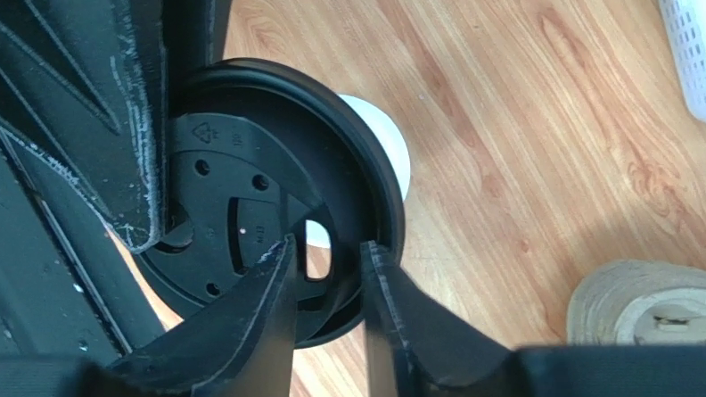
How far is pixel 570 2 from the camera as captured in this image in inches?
16.60

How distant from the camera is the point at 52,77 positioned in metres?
0.13

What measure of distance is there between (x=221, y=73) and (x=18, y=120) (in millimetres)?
52

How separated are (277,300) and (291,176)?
4.5cm

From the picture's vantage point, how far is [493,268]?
0.43 metres

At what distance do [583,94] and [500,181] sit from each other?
0.09 metres

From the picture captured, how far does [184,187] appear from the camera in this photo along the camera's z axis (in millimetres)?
151

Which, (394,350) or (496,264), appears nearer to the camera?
(394,350)

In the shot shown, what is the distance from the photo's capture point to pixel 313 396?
0.43 m

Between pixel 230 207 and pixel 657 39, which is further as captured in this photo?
pixel 657 39

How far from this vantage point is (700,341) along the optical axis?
1.193ft

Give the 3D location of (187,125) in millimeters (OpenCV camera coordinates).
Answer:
(-42, -18, 143)

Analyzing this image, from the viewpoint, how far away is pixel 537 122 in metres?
0.42

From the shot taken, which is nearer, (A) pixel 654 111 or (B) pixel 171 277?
(B) pixel 171 277

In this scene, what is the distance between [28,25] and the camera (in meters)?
0.13

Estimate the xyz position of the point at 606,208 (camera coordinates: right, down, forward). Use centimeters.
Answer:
(18.6, 0.7, 42.7)

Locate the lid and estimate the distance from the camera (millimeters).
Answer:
[258,195], 145 millimeters

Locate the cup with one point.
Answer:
[393, 142]

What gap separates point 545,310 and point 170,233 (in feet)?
1.11
